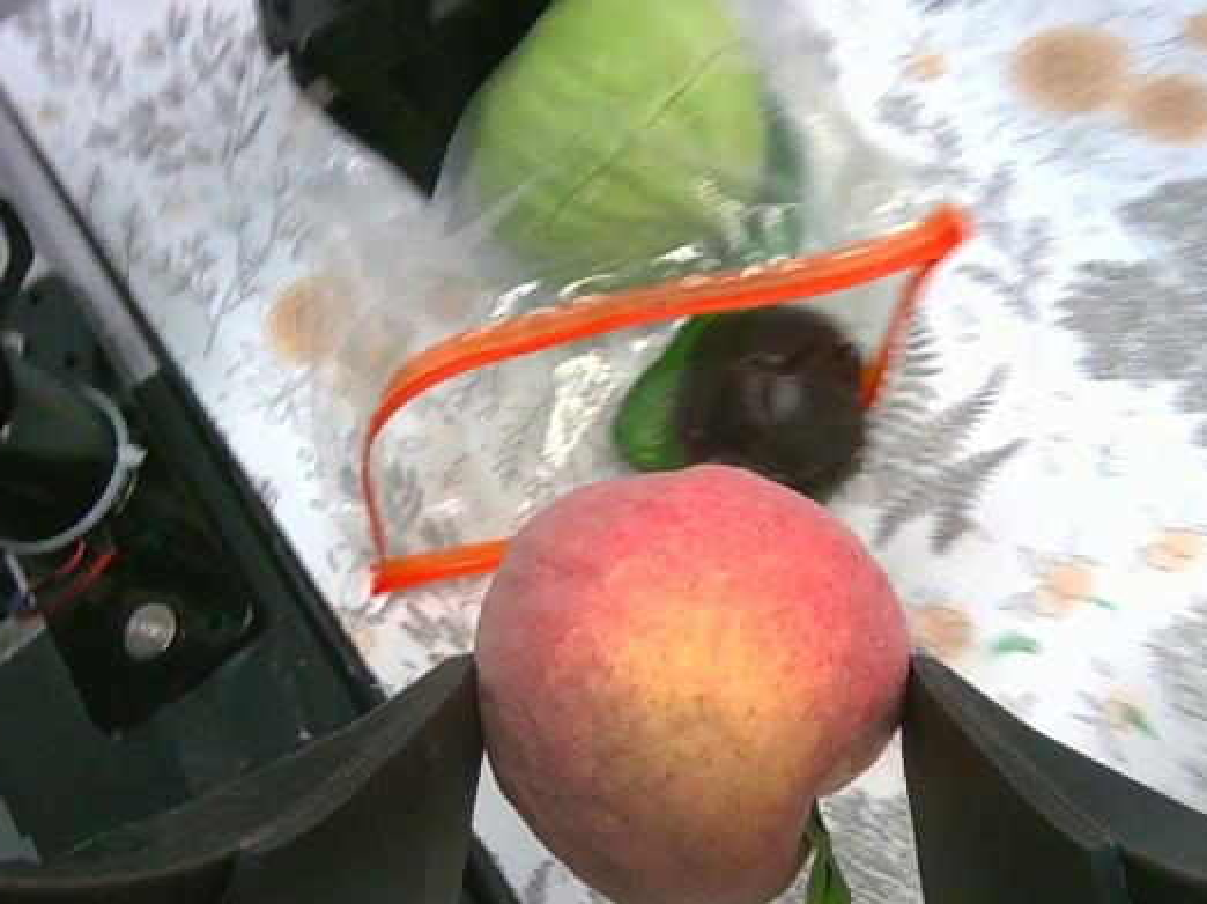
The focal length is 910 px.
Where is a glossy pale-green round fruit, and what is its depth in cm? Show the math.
Pixel: (623, 126)
Edge pixels: (475, 139), (768, 139)
Size in pixels = 768 − 475 = 293 px
Real size ≈ 8.9 cm
Depth = focal length × real size / size in pixels = 910 × 8.9 / 293 = 27.6 cm
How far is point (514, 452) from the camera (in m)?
0.325
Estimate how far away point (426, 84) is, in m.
0.297
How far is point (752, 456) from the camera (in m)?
0.251
